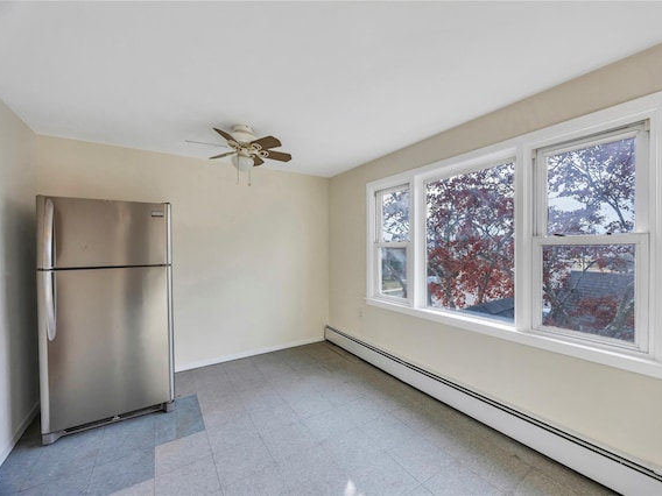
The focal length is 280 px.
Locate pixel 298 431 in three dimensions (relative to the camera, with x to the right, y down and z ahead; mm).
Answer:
(-236, 1392, 2174)

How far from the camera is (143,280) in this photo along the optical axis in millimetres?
2444

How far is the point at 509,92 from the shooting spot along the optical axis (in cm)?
184

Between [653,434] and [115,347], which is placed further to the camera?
[115,347]

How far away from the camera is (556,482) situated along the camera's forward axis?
62.3 inches

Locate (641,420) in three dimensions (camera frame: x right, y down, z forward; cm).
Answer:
(165, 92, 141)

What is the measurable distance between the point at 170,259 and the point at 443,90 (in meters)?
2.52

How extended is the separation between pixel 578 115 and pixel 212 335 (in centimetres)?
391

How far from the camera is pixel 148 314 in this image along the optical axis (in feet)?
8.07

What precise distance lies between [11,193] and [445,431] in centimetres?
366

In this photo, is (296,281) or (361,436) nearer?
(361,436)

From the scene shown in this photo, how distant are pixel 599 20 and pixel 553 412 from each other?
2191mm

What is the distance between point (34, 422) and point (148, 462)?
1256mm

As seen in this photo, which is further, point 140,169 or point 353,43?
point 140,169

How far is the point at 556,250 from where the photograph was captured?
1.84 m

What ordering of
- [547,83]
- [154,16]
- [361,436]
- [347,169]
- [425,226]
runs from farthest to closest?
[347,169]
[425,226]
[361,436]
[547,83]
[154,16]

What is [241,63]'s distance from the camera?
5.39 feet

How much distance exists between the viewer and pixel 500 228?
2.20m

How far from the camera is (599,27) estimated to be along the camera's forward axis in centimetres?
127

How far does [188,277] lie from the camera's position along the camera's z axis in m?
3.35

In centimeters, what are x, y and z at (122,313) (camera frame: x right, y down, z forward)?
(-165, 52, 237)

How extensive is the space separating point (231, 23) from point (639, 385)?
109 inches

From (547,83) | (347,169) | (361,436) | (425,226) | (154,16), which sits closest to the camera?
(154,16)
